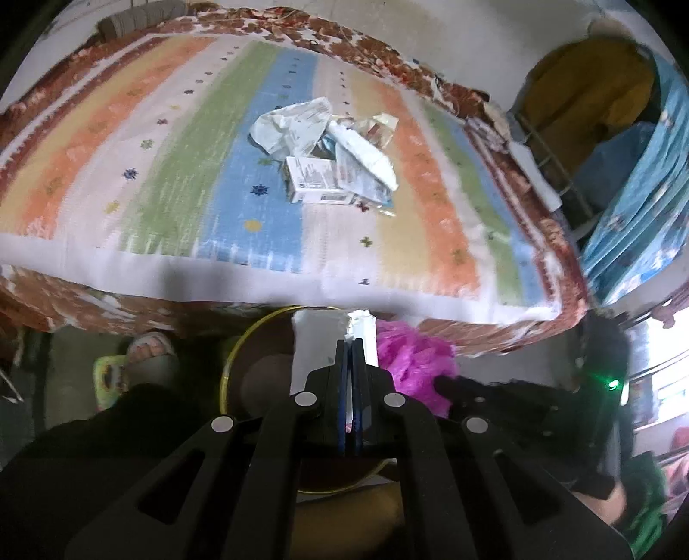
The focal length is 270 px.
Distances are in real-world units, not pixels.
[request] Straight-line distance, point column 516, row 426 to point column 517, row 394? Tell me briefly.
[reply] Roughly 0.039 meters in a straight line.
[request] Please verify whether the lens is less than 0.41 meters from point column 556, row 166.
[reply] No.
[request] Say the depth of point column 517, row 394. Answer in a sentence.
[reply] It's roughly 0.168 meters from the lens.
[request] How far into the scene is point column 416, row 356, counting from the camera? Tell me briefly.
[reply] 0.213 meters.
